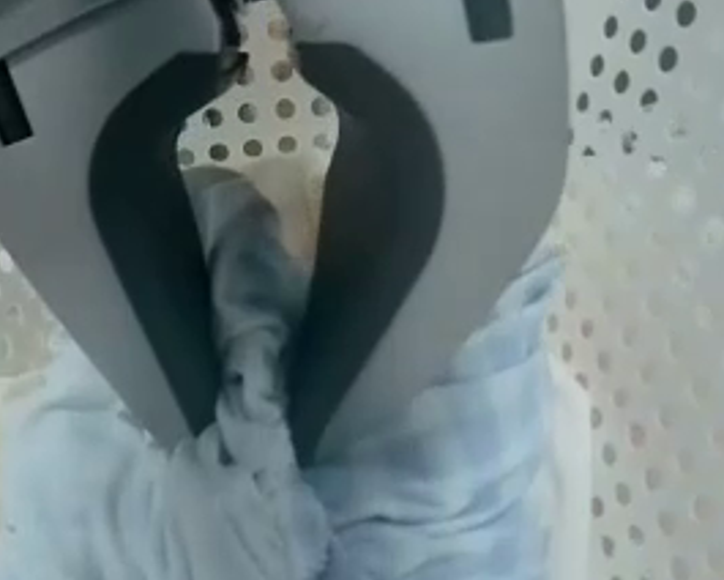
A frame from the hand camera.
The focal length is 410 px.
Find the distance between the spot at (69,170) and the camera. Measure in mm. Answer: I'd say 51 mm.
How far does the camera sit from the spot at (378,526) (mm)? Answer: Maybe 105 mm.
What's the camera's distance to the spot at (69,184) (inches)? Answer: The camera is 2.0 in from the spot at (69,184).
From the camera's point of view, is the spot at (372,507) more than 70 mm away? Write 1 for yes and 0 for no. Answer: 1
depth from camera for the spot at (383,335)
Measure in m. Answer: That's 0.075 m.
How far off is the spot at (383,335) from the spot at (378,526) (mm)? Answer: About 65 mm, straight-line.
